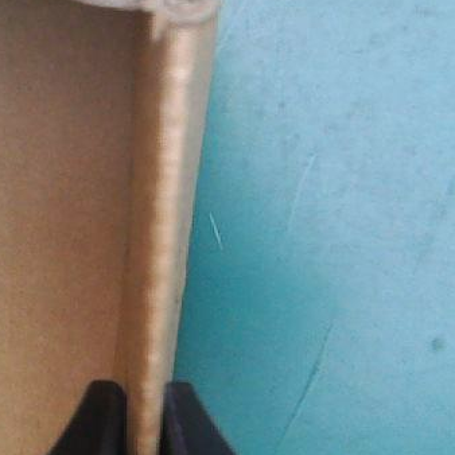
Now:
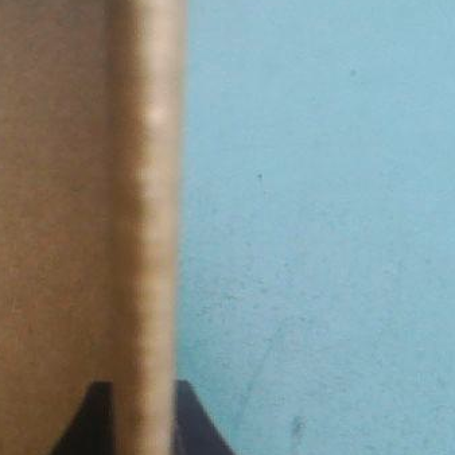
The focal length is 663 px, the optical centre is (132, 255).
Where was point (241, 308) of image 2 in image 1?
[451, 33]
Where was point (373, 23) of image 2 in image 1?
out of view
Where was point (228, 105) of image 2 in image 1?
out of view
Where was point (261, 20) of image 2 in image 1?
out of view
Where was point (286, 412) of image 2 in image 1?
out of view
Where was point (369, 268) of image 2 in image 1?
out of view
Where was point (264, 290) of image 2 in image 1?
out of view
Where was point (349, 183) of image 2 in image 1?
out of view
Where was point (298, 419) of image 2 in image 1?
out of view
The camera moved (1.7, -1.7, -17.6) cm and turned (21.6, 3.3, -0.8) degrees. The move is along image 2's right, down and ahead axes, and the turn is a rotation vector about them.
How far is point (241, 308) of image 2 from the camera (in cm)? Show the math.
Match in image 1: (451, 33)
Lens distortion: too large to triangulate
Depth by eye: about 38.4 cm
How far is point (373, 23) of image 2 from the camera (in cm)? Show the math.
Match in image 1: out of view, so can't triangulate
Depth by eye: about 42.4 cm
